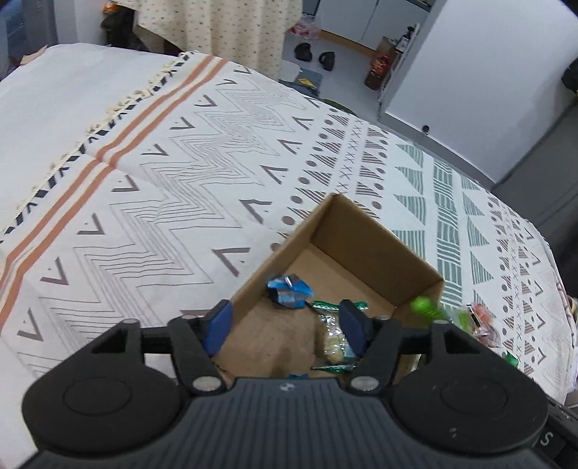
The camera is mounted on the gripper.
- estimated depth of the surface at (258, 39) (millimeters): 586
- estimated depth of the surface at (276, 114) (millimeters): 486
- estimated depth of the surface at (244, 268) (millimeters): 310
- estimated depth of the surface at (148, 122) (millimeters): 407
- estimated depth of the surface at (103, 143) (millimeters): 359
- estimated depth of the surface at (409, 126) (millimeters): 1336
